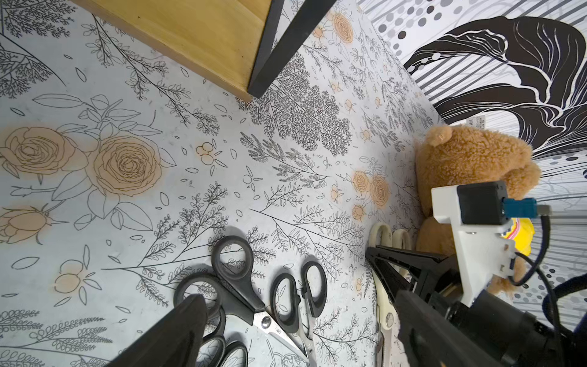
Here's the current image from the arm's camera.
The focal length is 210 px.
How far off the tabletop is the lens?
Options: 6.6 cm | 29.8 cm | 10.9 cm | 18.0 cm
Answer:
18.0 cm
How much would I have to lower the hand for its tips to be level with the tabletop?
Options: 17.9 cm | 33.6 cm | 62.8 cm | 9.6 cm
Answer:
9.6 cm
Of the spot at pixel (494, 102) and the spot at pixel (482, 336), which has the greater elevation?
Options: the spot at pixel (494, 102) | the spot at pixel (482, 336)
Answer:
the spot at pixel (482, 336)
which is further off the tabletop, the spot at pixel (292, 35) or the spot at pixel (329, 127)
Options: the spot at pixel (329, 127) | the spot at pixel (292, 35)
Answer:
the spot at pixel (292, 35)
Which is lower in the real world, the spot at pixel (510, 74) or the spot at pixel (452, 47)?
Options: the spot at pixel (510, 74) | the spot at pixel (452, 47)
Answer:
the spot at pixel (452, 47)
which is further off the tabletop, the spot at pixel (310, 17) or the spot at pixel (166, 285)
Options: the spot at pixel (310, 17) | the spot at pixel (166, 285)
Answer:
the spot at pixel (310, 17)
